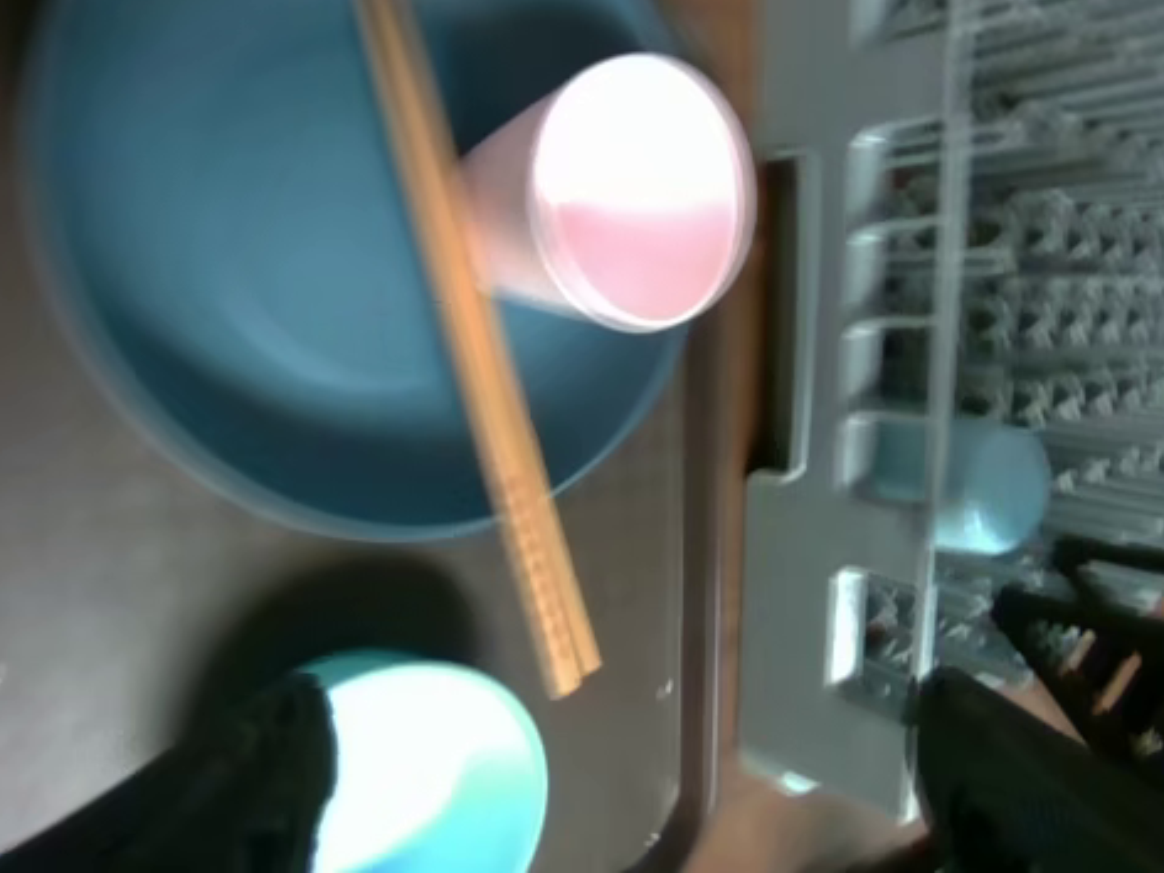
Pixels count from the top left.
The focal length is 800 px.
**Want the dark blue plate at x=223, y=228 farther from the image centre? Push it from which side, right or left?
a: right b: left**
a: right

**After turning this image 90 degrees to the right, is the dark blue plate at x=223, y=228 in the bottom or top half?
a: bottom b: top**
b: top

